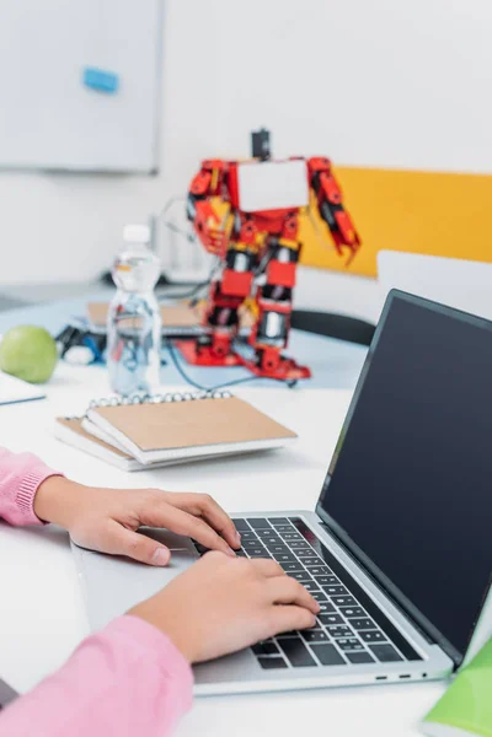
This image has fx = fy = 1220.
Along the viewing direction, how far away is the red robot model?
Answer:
Roughly 1.82 metres.
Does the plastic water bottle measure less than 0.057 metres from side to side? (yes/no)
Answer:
No.
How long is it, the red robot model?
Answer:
Roughly 0.34 metres.
